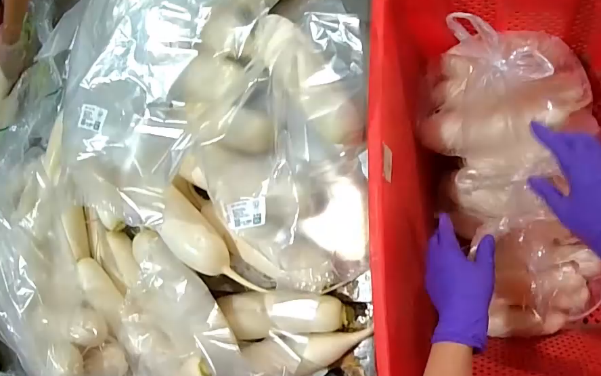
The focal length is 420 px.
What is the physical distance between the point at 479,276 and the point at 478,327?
6.2cm

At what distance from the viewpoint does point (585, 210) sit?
14.54 inches

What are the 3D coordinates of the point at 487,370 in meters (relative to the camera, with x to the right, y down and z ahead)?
(0.258, 0.266, 0.516)

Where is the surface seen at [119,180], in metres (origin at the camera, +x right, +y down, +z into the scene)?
(-0.276, -0.015, 0.584)

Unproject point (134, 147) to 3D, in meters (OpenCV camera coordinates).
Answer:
(-0.232, -0.056, 0.537)

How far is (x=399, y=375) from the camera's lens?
0.47 metres

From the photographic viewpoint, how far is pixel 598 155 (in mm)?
372

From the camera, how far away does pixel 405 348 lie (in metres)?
0.49

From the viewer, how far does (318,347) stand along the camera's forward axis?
464mm

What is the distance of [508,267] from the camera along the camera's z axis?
550mm

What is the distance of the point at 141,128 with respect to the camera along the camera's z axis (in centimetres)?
53.4

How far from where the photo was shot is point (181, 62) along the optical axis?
0.51 meters

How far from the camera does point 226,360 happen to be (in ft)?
1.40
